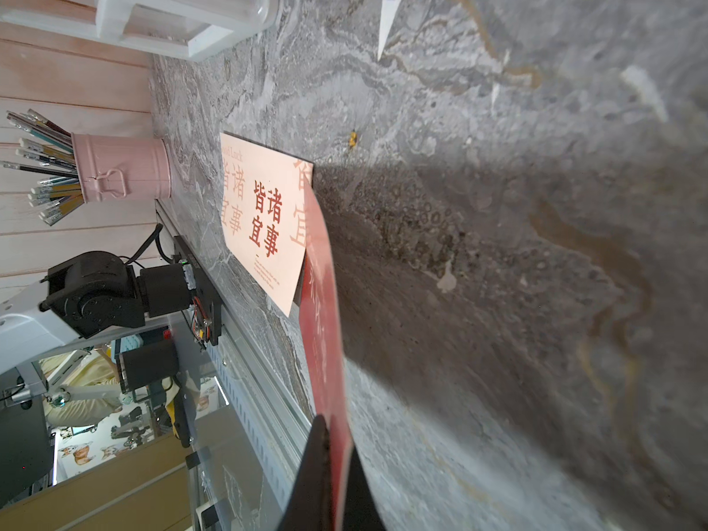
Based on this photo, what's the distance between the spot at (526, 468) and the spot at (48, 191)?
Options: 53.6 centimetres | 115.6 centimetres
=> 53.6 centimetres
What's the camera's distance to the spot at (163, 376)?
Options: 63.6 centimetres | 32.6 centimetres | 16.7 centimetres
=> 63.6 centimetres
Say whether the spot at (526, 468) sits closer to the lens than the spot at (622, 38) does.
Options: Yes | No
=> No
Camera-to-spot at (403, 206) range?
Options: 12.1 centimetres | 22.0 centimetres
=> 12.1 centimetres
How far away from the viewer does the spot at (264, 445) sit?
Options: 29.1 centimetres | 43.8 centimetres | 99.3 centimetres | 65.9 centimetres
=> 29.1 centimetres
Which one is closer to the lens, the spot at (650, 59) or the spot at (48, 191), in this image?
Options: the spot at (48, 191) | the spot at (650, 59)
=> the spot at (650, 59)
I'm wondering how far the spot at (622, 38) is from the spot at (163, 376).
Options: 38.7 centimetres | 339.1 centimetres | 164.5 centimetres | 79.7 centimetres
=> 79.7 centimetres
